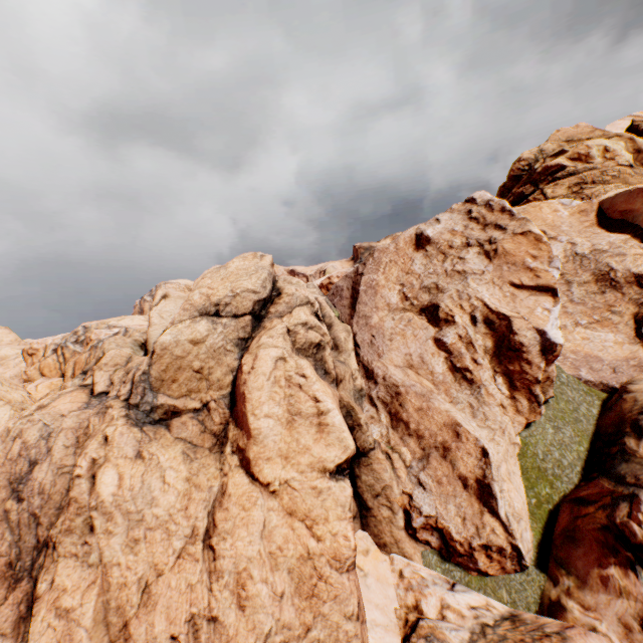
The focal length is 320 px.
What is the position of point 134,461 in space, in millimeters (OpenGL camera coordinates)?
(-3699, -2767, -6348)

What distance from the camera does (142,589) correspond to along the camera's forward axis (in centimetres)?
525

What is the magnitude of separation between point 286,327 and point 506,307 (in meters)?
5.00

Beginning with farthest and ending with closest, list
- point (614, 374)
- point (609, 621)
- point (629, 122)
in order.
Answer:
point (629, 122) → point (614, 374) → point (609, 621)

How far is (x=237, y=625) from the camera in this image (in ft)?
15.3

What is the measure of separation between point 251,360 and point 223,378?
1.15m

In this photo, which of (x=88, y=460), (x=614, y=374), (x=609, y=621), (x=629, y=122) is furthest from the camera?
(x=629, y=122)

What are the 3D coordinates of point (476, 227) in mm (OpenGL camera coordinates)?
(4270, 2584, -8844)

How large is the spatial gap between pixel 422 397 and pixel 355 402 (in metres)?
1.59

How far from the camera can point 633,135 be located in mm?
13086

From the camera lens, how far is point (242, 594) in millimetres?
4852

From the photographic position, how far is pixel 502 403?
6.99 m

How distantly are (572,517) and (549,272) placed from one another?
490cm

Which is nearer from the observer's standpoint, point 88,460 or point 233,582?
point 233,582

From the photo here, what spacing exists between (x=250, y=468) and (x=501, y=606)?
460 cm

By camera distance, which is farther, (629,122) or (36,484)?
(629,122)

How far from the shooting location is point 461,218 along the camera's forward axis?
9.29 metres

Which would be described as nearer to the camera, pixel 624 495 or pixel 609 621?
pixel 609 621

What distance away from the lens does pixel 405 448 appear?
23.2ft

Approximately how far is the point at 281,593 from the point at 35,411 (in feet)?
22.8

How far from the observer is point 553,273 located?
725 cm

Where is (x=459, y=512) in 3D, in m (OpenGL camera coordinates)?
(2.55, -3.53, -5.93)

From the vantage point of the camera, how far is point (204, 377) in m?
7.53
